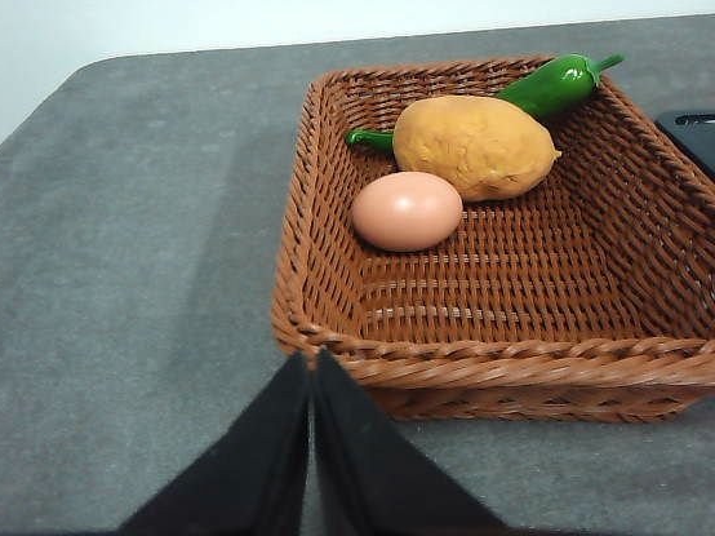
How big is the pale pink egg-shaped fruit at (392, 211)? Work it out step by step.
Actual span ≈ 5.9 cm
Edge pixels: (351, 211), (461, 211)
Span in the image = 461 - 351 = 110 px
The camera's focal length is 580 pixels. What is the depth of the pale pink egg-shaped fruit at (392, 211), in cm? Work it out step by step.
Depth = focal length × actual span / span in the image = 580 × 5.9 / 110 = 31.1 cm
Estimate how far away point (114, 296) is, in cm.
33.2
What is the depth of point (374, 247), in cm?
33.1
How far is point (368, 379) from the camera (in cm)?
19.5
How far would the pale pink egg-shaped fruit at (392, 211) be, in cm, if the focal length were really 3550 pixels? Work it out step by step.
Depth = focal length × actual span / span in the image = 3550 × 5.9 / 110 = 190.4 cm
